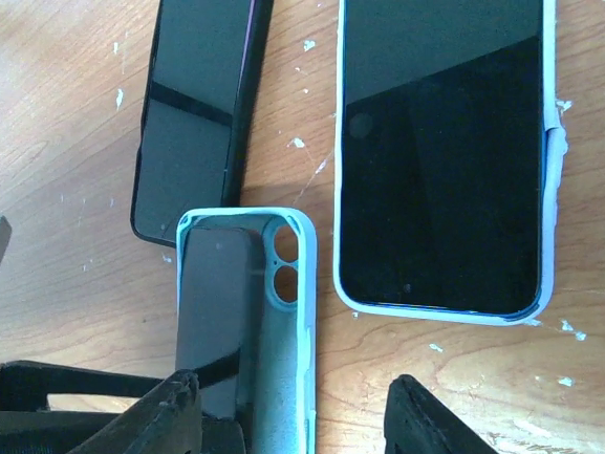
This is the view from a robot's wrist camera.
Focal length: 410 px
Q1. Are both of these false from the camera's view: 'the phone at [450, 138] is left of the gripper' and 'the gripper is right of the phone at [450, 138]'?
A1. Yes.

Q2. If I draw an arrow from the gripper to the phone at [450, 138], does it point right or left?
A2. Right.

